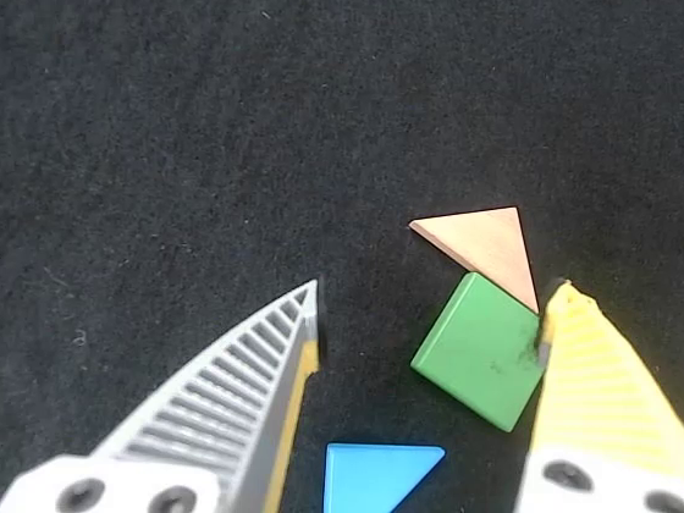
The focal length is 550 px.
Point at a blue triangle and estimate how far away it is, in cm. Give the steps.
Position in the image: (374, 473)
Edge pixels: (324, 478), (424, 478)
Apparent size = 424 - 324 = 100 px
Physical size ≈ 2.9 cm
Depth = focal length * physical size / apparent size = 550 * 2.9 / 100 = 15.9 cm
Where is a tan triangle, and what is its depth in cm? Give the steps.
Position in the image: (483, 247)
Edge pixels: (471, 270), (511, 207)
Apparent size = sqrt((511 - 471)^2 + (270 - 207)^2) = 75 px
Physical size ≈ 2.5 cm
Depth = focal length * physical size / apparent size = 550 * 2.5 / 75 = 18.3 cm
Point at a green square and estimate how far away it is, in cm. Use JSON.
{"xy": [480, 352], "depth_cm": 16.7}
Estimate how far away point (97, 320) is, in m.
0.160
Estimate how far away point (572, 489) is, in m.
0.079
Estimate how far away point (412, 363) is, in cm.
16.8
